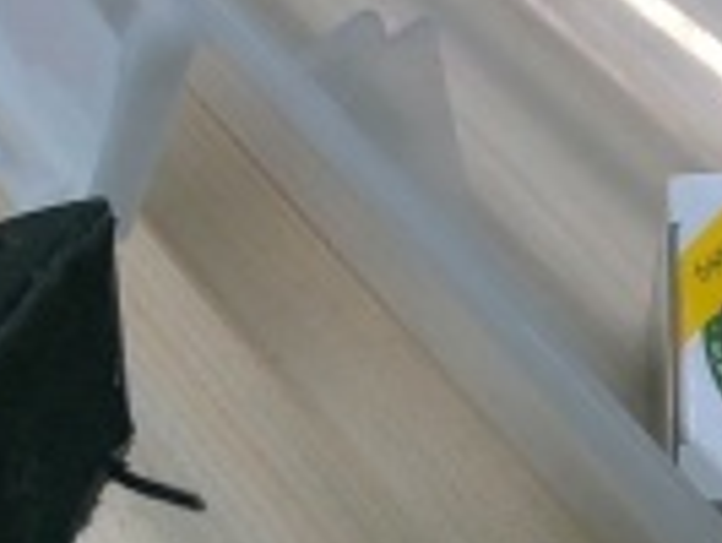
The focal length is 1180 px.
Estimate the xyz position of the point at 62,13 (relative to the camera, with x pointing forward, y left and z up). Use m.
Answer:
(0.180, 0.044, 0.039)

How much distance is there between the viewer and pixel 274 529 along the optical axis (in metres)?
0.221

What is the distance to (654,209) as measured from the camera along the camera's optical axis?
0.230m

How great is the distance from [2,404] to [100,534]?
15.8 centimetres

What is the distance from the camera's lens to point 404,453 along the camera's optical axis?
0.222 metres

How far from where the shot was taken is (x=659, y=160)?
9.20 inches

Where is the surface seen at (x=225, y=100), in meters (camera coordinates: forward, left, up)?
(0.257, 0.029, 0.037)

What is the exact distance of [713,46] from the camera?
0.241 metres

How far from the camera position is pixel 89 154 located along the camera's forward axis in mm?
175

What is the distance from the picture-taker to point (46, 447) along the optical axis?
3.25 inches

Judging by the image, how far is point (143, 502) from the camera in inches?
8.97

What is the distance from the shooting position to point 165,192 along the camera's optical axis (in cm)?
25.1

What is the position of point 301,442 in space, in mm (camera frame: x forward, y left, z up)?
(226, 10, -32)

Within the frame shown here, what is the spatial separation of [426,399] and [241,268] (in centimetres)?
4.7
